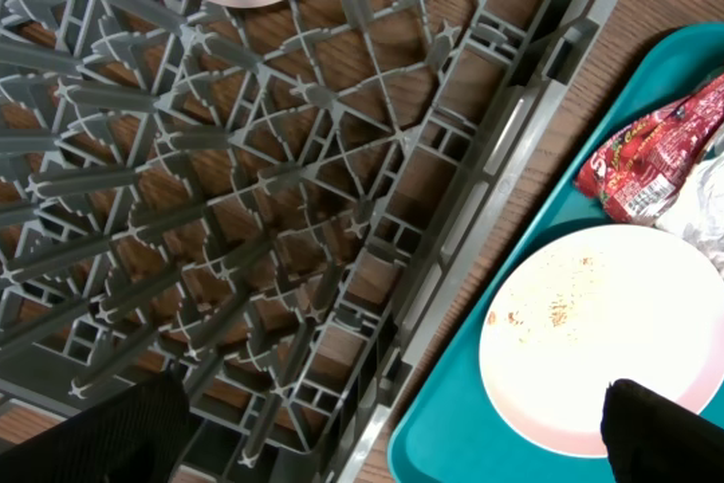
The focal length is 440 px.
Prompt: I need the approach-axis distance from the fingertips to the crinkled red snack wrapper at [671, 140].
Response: About 0.219 m.

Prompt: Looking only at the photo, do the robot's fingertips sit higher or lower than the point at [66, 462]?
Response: Higher.

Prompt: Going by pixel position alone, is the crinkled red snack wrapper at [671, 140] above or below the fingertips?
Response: Above.

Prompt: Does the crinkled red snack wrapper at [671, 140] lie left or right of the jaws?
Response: Right.

